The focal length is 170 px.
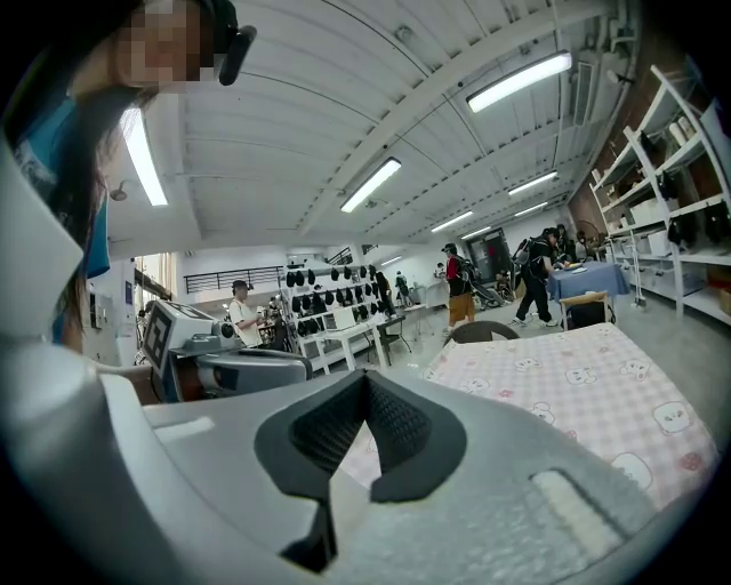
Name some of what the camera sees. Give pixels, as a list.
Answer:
- tablecloth (571, 387)

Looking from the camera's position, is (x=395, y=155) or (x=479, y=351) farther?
(x=395, y=155)

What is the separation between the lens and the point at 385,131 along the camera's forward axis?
1551 millimetres

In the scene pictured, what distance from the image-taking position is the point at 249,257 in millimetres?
7534

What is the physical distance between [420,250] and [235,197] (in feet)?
15.632

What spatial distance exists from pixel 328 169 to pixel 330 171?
5.5 cm

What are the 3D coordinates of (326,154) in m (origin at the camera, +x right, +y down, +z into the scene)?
(-0.500, -1.676, 1.872)

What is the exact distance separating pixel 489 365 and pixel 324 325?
227.5 cm

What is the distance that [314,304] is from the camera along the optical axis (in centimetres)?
299.9

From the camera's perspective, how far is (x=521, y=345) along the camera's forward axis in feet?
1.732

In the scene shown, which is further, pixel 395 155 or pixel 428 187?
pixel 428 187

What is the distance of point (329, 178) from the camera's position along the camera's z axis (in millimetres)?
2349

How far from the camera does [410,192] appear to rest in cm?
320.2

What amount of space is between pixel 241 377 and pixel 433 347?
3206 mm

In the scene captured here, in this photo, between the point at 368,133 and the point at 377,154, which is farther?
the point at 377,154

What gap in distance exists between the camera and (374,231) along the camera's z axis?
4706mm

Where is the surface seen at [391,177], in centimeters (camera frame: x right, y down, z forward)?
(44.1, -184.6, 265.0)

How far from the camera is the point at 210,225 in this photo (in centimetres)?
241.1
